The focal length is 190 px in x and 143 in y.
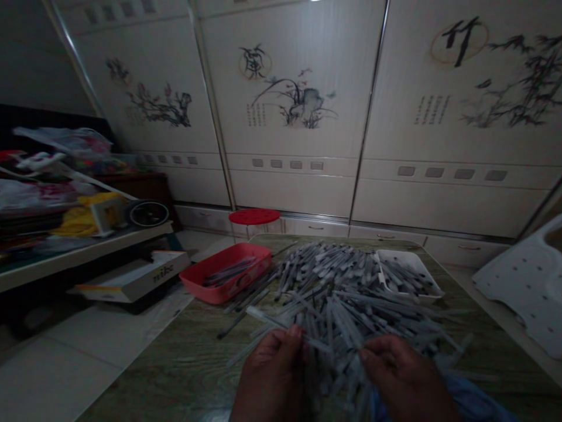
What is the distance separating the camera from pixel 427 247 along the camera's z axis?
1.094 meters

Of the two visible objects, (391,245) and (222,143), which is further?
(222,143)

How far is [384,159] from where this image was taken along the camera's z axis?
3.291ft

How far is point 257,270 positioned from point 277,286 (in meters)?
0.078

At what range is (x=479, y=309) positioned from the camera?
0.336 meters

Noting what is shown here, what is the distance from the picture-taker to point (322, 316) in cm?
35.7

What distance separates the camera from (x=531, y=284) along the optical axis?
667mm

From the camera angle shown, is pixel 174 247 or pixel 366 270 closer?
pixel 366 270

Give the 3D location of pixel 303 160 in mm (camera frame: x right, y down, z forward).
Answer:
(161, -450, 1270)

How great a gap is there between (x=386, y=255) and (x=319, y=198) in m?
0.845

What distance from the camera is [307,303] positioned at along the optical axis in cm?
39.6

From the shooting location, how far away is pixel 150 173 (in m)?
1.699

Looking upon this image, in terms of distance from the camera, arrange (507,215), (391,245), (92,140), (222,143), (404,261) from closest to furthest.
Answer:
(404,261) < (391,245) < (507,215) < (222,143) < (92,140)

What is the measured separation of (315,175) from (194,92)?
1.003 meters

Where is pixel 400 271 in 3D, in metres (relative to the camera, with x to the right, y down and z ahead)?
(0.315, 0.211, 0.434)

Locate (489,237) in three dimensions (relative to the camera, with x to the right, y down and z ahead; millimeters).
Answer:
(1329, 224, 949)

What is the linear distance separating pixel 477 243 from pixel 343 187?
1.008 meters

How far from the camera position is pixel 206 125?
4.776 feet

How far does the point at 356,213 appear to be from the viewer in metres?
1.233

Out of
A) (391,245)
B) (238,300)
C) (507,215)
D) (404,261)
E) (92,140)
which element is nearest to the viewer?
(238,300)

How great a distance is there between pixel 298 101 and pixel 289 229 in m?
1.113

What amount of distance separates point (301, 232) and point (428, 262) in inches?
40.27
